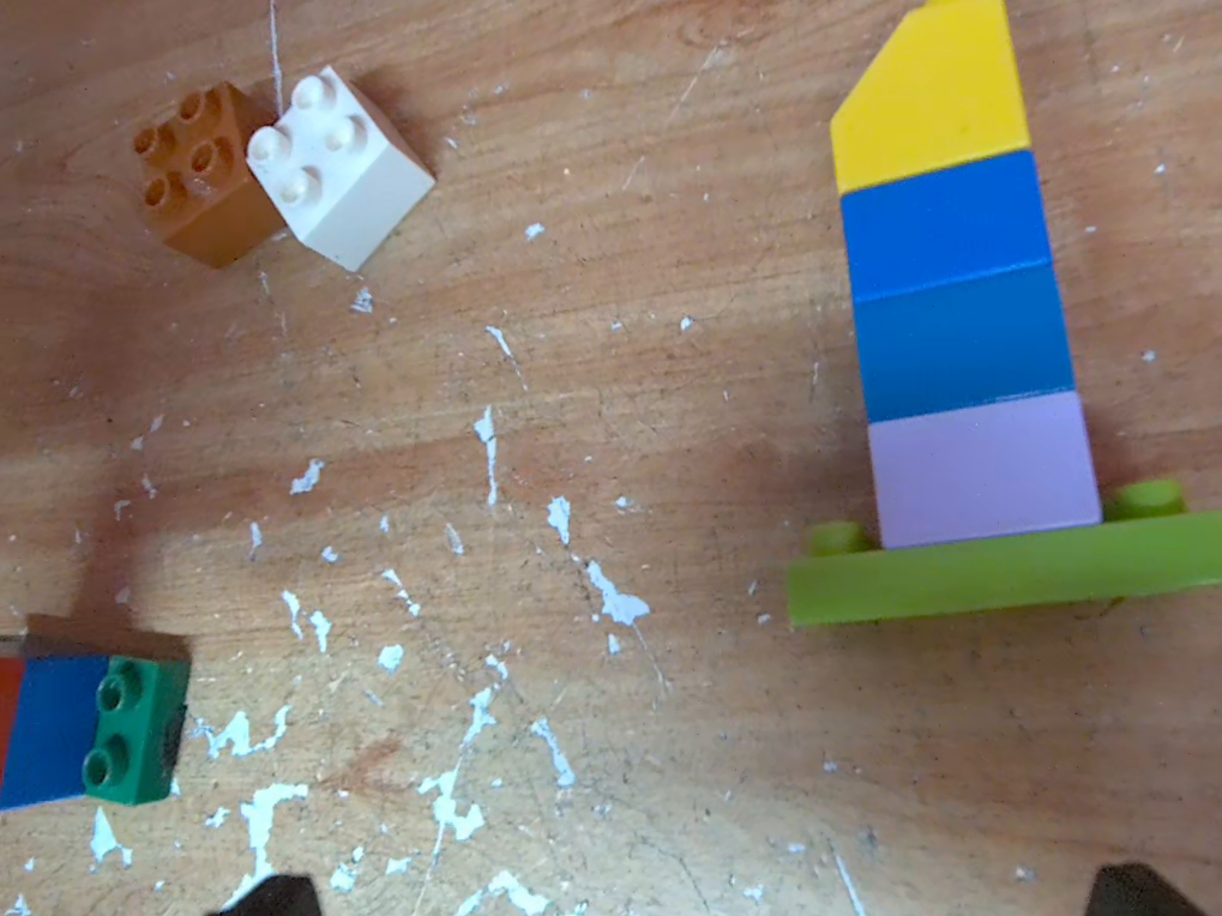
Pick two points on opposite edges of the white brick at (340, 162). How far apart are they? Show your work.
True size ~ 3.2 cm
Edge pixels: (284, 220), (380, 123)
Size in the image = sqrt((380 - 284)**2 + (220 - 123)**2) = 136 px
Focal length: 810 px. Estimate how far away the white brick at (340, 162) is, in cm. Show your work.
Distance from the camera = focal length * true size / size in the image = 810 * 3.2 / 136 = 19.1 cm
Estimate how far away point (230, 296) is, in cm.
22.5
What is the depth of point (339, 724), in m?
0.189
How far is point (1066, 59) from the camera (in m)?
0.165
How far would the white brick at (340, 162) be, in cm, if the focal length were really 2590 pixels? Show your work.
Distance from the camera = focal length * true size / size in the image = 2590 * 3.2 / 136 = 60.9 cm
